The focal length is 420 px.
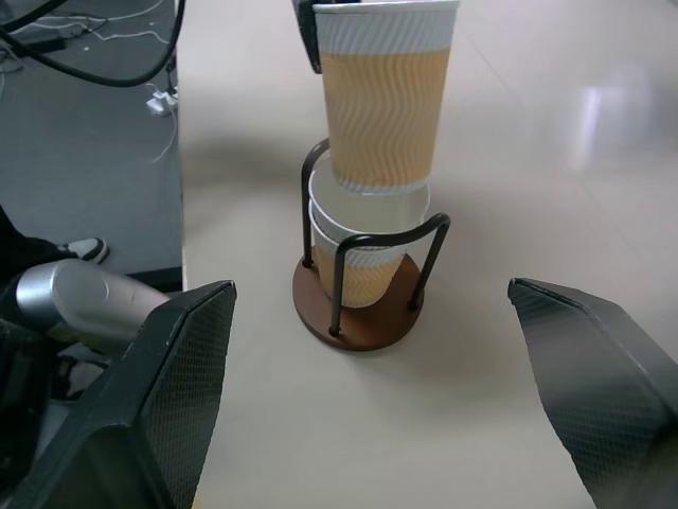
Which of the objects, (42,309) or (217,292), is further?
(42,309)

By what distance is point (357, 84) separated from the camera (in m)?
0.176

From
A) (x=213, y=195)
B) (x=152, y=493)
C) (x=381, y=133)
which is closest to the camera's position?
(x=152, y=493)

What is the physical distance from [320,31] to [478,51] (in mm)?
450

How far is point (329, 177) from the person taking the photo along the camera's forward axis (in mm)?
232

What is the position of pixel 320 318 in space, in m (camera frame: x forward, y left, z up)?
(0.311, 0.011, -0.049)

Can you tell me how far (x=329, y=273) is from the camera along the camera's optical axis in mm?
282

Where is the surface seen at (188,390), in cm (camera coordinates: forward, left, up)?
(7.0, 2.5, -2.3)

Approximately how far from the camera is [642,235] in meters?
0.378

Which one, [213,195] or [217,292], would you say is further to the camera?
[213,195]

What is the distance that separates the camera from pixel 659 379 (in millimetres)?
61

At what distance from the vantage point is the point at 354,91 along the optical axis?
17.9 cm

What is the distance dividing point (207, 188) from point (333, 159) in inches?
8.18

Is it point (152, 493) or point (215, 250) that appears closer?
point (152, 493)

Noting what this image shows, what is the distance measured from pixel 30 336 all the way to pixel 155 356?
42.7 centimetres

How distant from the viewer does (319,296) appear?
0.324 metres

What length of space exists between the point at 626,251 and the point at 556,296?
1.161 ft

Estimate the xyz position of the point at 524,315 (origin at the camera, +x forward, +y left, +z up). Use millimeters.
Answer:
(96, -44, -15)

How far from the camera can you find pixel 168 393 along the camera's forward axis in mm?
64

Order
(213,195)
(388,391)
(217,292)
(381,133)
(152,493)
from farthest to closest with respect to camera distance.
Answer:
(213,195), (388,391), (381,133), (217,292), (152,493)

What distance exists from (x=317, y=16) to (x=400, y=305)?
210 millimetres

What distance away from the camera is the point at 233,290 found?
10.2cm

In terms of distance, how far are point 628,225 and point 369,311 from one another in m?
0.264
